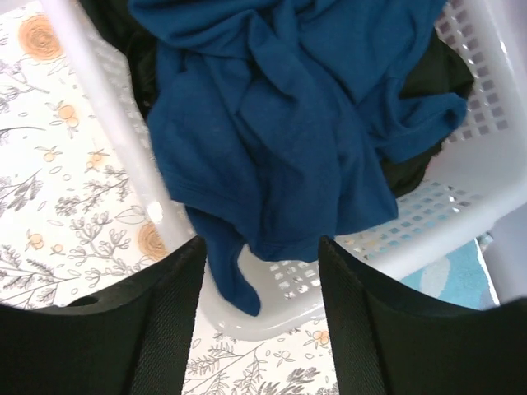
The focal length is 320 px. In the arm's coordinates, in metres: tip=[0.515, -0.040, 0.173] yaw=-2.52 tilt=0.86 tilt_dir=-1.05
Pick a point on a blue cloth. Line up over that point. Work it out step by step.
Blue cloth: pixel (277, 114)
Going straight down, the gripper lands at: (251, 230)
Offset right in the picture ≈ 0.016 m
Offset up in the picture ≈ 0.074 m
Picture right, in the arm's axes = (cos(yaw), sin(yaw)) = (cos(-2.52), sin(-2.52)) = (-0.813, -0.582)
Picture up, in the arm's axes = (-sin(yaw), cos(yaw)) = (0.582, -0.813)
Move = offset right × picture right + offset up × picture up = 0.016 × (-0.813, -0.582) + 0.074 × (0.582, -0.813) = (0.030, -0.069) m
Target = tip + move = (0.515, -0.040) + (0.030, -0.069) = (0.545, -0.109) m
Length of the move = √(0.030² + (-0.069)²) = 0.075 m
Lined up already (within 0.02 m)? 0.075 ≥ 0.02, so no
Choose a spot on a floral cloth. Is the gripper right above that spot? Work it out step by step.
Floral cloth: pixel (77, 232)
Going straight down, the gripper lands at: (251, 230)
Offset right in the picture ≈ -0.149 m
Offset up in the picture ≈ -0.011 m
Picture right, in the arm's axes = (cos(yaw), sin(yaw)) = (cos(-2.52), sin(-2.52)) = (-0.813, -0.582)
Picture up, in the arm's axes = (-sin(yaw), cos(yaw)) = (0.582, -0.813)
Move = offset right × picture right + offset up × picture up = -0.149 × (-0.813, -0.582) + (-0.011) × (0.582, -0.813) = (0.115, 0.096) m
Target = tip + move = (0.515, -0.040) + (0.115, 0.096) = (0.630, 0.056) m
Length of the move = √(0.115² + 0.096²) = 0.150 m
Lined up (within 0.02 m)? 0.150 ≥ 0.02, so no
